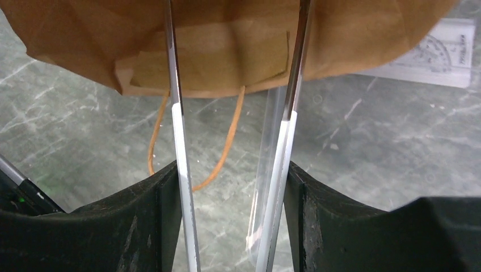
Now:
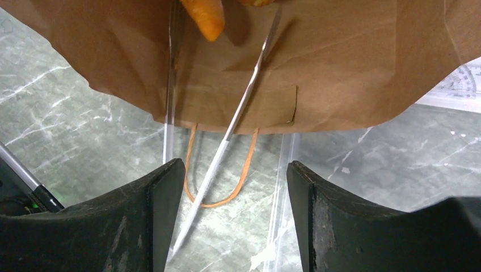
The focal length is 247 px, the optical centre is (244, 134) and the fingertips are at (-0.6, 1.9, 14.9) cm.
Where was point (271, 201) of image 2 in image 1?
[262, 181]
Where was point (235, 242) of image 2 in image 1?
[229, 223]
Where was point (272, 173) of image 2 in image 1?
[263, 153]
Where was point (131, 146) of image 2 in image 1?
[120, 134]
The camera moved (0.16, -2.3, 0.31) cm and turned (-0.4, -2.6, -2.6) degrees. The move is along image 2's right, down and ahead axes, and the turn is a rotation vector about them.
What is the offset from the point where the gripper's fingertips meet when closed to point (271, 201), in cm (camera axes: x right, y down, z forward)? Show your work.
Match in image 1: (262, 181)
Lens distortion: small
Corrected for the turn = (262, 181) rotated by (0.4, 2.6, 2.6) degrees = (271, 180)
Disparity in y = 180 - 201 = -21 px
Pixels from centre = 180 - 134 = 46 px
Depth = (focal length * move down - pixels from centre * move ahead) / disparity = (247 * (-2.3) - 46 * 0.31) / (-21) = (-568.1 - 14.26) / (-21) = -582.36 / (-21) = 27.7 cm
Right of the camera = (x - centre x) * depth / focal length = (271 - 244) * 27.7 / 247 = 3.0 cm
Down from the camera = (y - centre y) * depth / focal length = (201 - 134) * 27.7 / 247 = 7.5 cm
From the fingertips = (right, down, depth) - fingertips = (3.0, 7.5, 27.7) - (-0.6, 1.9, 14.9) = (3.6, 5.6, 12.8) cm
If I closed now, would that point be between the fingertips? no
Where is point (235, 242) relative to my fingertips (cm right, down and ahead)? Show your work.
Match in image 1: (229, 223)
Lens distortion: small
Corrected for the turn = (229, 223) rotated by (0.4, 2.6, 2.6) degrees = (236, 220)
Disparity in y = 220 - 242 = -22 px
Pixels from centre = 220 - 134 = 86 px
Depth = (focal length * move down - pixels from centre * move ahead) / disparity = (247 * (-2.3) - 86 * 0.31) / (-22) = (-568.1 - 26.66) / (-22) = -594.76 / (-22) = 27.0 cm
Right of the camera = (x - centre x) * depth / focal length = (235 - 244) * 27.0 / 247 = -1.0 cm
Down from the camera = (y - centre y) * depth / focal length = (242 - 134) * 27.0 / 247 = 11.8 cm
From the fingertips = (right, down, depth) - fingertips = (-1.0, 11.8, 27.0) - (-0.6, 1.9, 14.9) = (-0.4, 9.9, 12.1) cm
If I closed now, would that point be between the fingertips? no
